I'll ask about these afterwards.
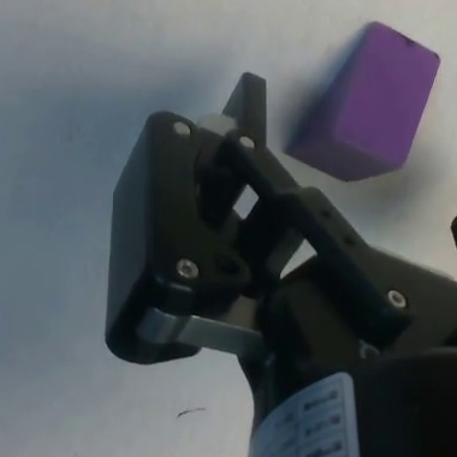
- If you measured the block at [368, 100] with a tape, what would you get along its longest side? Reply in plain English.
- Judging from the image, the block at [368, 100] is about 5.7cm long.
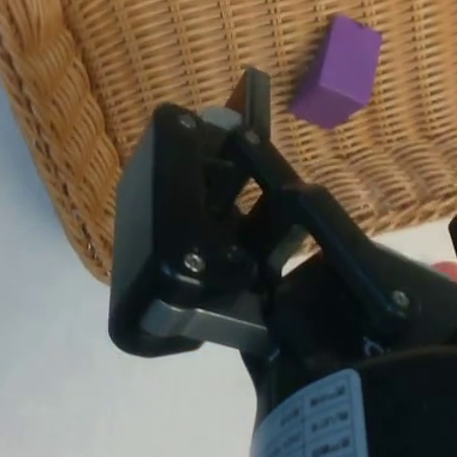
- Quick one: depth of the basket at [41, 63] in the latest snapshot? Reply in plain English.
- The camera sees the basket at [41, 63] in the latest snapshot at a depth of 35.5cm.
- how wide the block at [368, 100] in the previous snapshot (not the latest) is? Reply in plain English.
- Measured across, the block at [368, 100] in the previous snapshot (not the latest) comes to 3.7cm.
